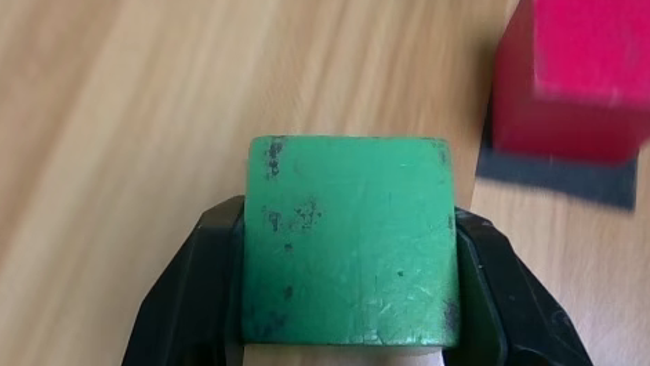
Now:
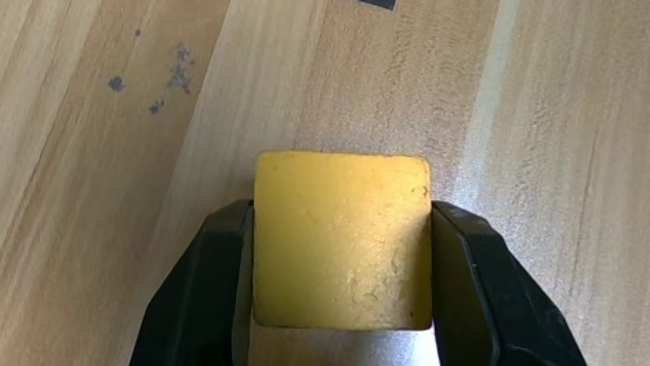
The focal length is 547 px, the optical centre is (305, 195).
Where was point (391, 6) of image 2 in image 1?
[632, 209]
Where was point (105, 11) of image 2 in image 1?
hidden
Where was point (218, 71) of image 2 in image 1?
hidden
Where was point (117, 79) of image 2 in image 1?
hidden
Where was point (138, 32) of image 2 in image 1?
hidden
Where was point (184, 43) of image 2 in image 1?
hidden
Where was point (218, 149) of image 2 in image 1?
out of view
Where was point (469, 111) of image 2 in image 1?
out of view
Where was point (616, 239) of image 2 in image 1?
out of view
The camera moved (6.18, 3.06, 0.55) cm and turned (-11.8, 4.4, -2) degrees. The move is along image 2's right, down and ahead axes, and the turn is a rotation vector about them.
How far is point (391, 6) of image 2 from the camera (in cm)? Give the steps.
Match in image 1: (632, 209)
Lens distortion: small
With the camera's turn undone = (632, 209) rotated by (11.8, -4.4, 2) degrees = (583, 108)
Parallax in x = 583 - 391 = 192 px
Pixels from centre = 583 - 305 = 278 px
Depth = (focal length * move right - pixels from centre * move ahead) / parallax = (547 * 6.18 - 278 * 0.55) / 192 = (3380.46 - 152.9) / 192 = 3227.56 / 192 = 16.8 cm
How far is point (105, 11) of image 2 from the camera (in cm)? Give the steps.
Match in image 1: hidden, so can't triangulate
Estimated depth: about 16.6 cm
